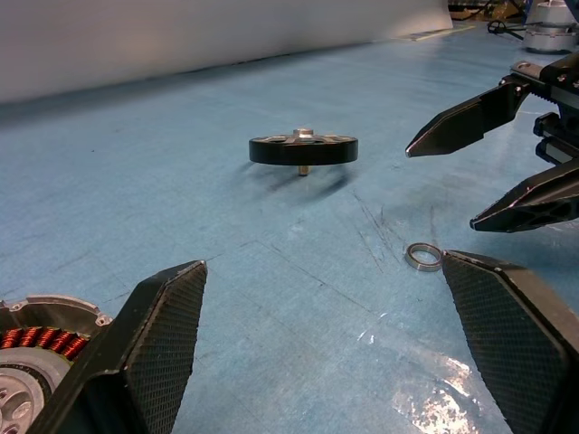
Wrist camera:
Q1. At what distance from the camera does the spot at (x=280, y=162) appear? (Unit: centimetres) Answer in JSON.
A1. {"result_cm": 26}

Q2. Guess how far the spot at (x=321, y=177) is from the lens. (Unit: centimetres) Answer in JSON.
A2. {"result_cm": 28}

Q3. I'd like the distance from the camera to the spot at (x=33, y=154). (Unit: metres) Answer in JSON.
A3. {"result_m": 0.33}

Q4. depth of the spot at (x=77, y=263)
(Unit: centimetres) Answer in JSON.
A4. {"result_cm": 21}

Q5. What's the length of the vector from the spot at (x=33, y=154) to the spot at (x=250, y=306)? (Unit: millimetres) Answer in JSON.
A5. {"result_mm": 289}

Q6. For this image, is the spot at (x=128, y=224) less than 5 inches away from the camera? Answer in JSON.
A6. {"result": false}

